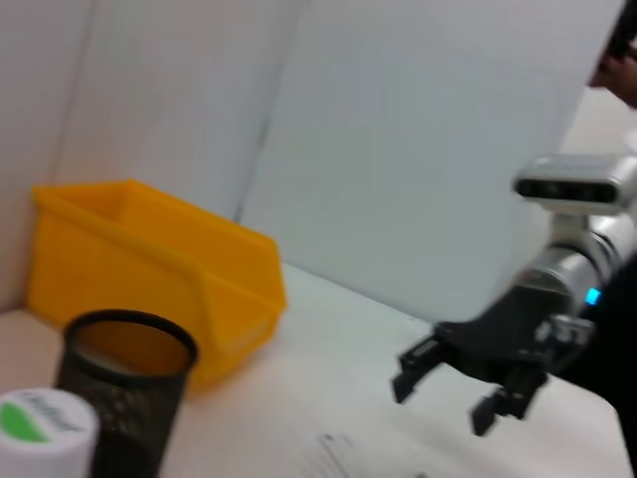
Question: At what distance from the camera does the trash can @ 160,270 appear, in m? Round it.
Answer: Approx. 0.51 m

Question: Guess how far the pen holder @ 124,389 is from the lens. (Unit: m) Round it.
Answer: Approx. 0.35 m

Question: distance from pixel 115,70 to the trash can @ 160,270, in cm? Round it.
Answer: Approx. 21 cm

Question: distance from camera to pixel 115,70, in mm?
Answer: Approx. 574 mm

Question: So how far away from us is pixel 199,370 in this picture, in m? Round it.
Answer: Approx. 0.51 m

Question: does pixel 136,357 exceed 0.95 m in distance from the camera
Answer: No

